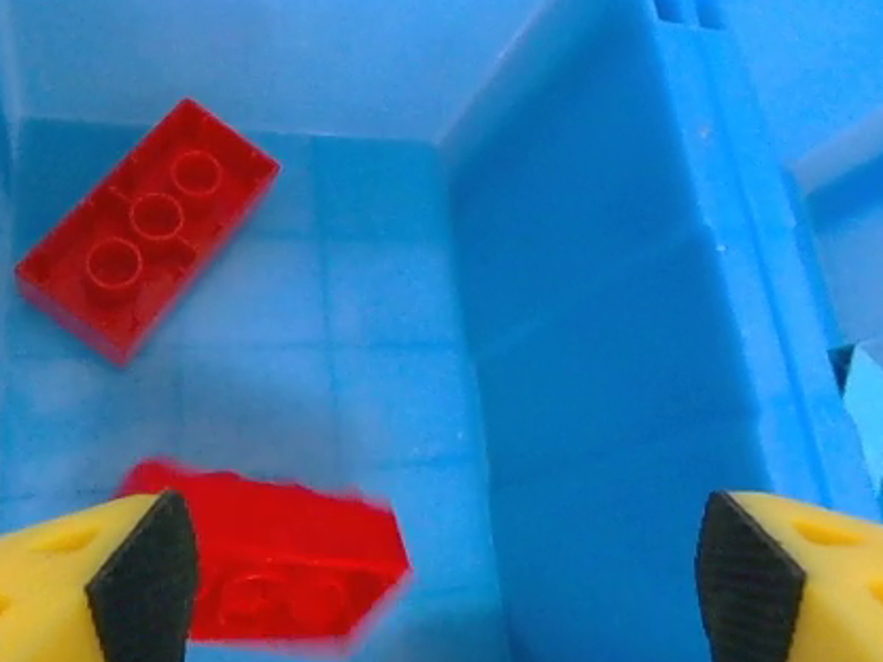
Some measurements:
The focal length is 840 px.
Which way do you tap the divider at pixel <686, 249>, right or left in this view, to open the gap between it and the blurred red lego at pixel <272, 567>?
right
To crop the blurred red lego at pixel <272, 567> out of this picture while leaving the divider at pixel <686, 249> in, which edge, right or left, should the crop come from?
left
